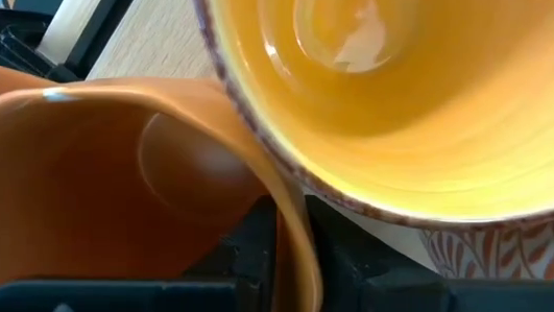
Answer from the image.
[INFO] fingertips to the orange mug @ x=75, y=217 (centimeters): 8
